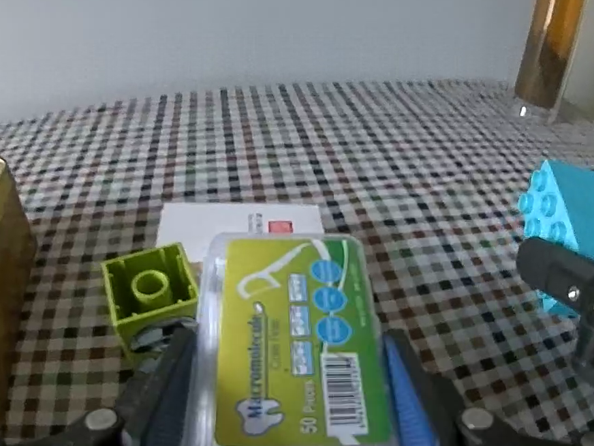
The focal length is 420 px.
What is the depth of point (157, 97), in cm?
35.6
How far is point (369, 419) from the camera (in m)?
0.093
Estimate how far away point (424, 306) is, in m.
0.187
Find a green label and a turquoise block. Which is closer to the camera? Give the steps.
Green label: at (299, 350), depth ≈ 10.6 cm
Turquoise block: at (567, 205), depth ≈ 14.3 cm
Comparison: 10.6 < 14.3
Closer: green label
